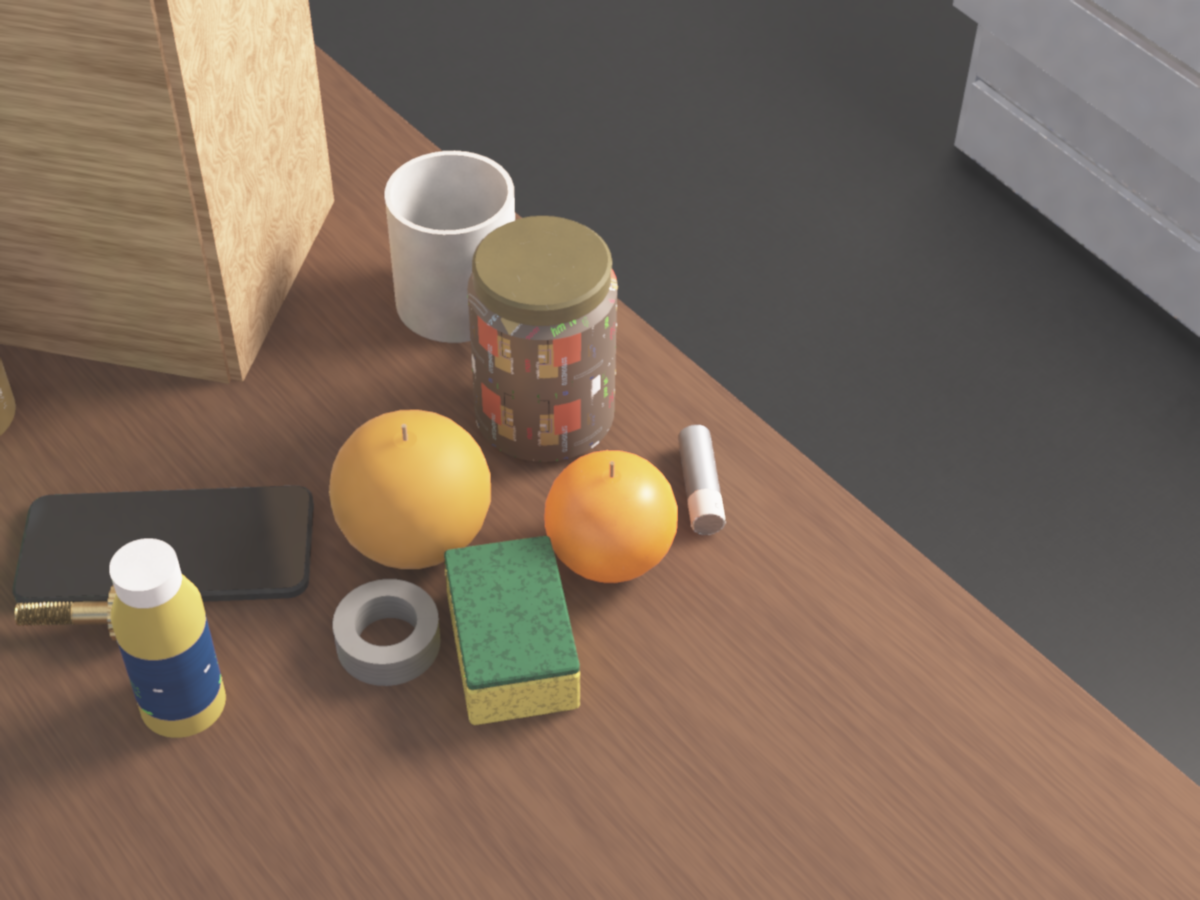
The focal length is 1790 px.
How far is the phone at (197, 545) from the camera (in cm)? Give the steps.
True span ≈ 15.4 cm
Edge pixels: (20, 552), (311, 541)
Apparent span = √((311 - 20)² + (552 - 541)²) = 291 px
Distance from the camera = focal length · true span / apparent span = 1790 · 15.4 / 291 = 94.7 cm
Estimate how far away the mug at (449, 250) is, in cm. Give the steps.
True span ≈ 11.2 cm
Edge pixels: (449, 151), (449, 341)
Apparent span = 341 - 151 = 190 px
Distance from the camera = focal length · true span / apparent span = 1790 · 11.2 / 190 = 105.5 cm
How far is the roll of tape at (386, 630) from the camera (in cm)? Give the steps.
True span ≈ 5.6 cm
Edge pixels: (380, 580), (393, 684)
Apparent span = √((393 - 380)² + (684 - 580)²) = 105 px
Distance from the camera = focal length · true span / apparent span = 1790 · 5.6 / 105 = 95.5 cm
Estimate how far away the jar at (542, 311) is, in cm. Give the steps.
True span ≈ 13.6 cm
Edge pixels: (542, 216), (542, 461)
Apparent span = 461 - 216 = 245 px
Distance from the camera = focal length · true span / apparent span = 1790 · 13.6 / 245 = 99.4 cm
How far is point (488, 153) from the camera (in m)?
2.20
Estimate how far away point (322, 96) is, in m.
1.23
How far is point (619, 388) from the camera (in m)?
1.05
